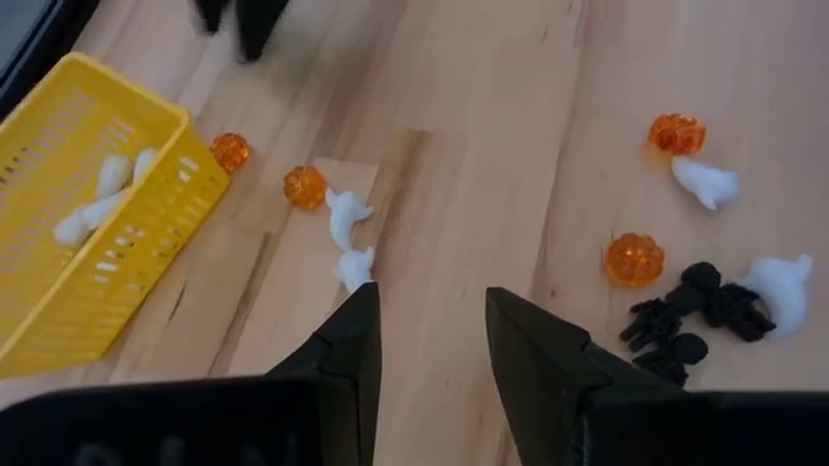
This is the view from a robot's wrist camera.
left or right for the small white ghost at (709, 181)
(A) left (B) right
(B) right
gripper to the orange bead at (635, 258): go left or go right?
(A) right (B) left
(A) right
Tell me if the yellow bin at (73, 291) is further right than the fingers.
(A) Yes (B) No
(B) No
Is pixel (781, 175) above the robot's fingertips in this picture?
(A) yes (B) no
(A) yes
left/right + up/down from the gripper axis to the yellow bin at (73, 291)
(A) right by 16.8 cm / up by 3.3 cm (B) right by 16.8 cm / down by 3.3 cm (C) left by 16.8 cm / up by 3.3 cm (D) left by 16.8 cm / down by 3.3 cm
(D) left by 16.8 cm / down by 3.3 cm
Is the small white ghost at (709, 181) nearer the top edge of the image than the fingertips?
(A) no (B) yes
(B) yes
